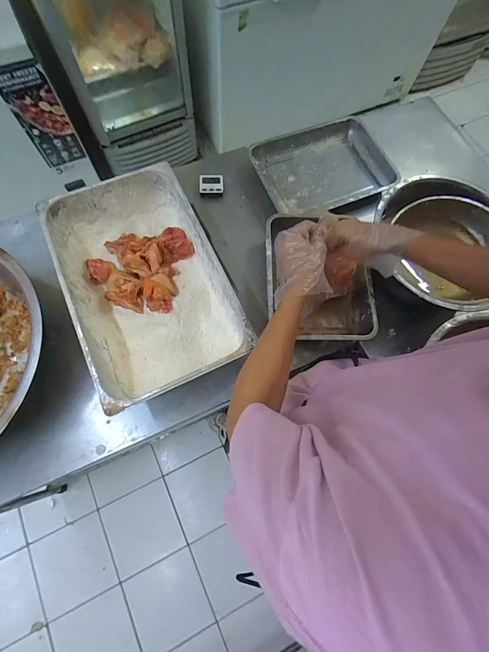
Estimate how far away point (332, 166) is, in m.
0.920
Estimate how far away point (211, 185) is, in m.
0.927
